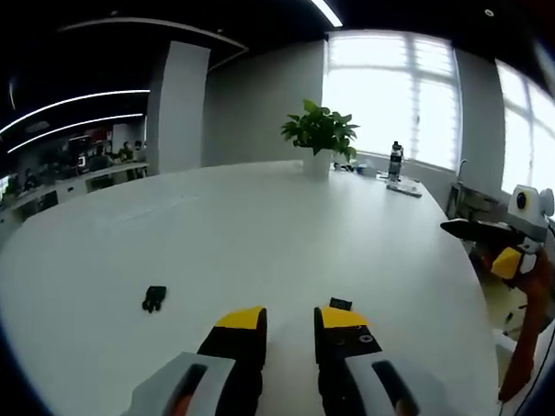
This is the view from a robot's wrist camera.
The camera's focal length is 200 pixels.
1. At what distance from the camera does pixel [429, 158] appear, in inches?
Its depth is about 64.2 in.
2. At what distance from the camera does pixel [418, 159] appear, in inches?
Its depth is about 67.5 in.
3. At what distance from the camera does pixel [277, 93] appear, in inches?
Its depth is about 95.0 in.
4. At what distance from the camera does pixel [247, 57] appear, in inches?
Its depth is about 102.0 in.
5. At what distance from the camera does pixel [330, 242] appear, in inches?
Its depth is about 10.4 in.
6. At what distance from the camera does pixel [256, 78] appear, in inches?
Its depth is about 100.6 in.
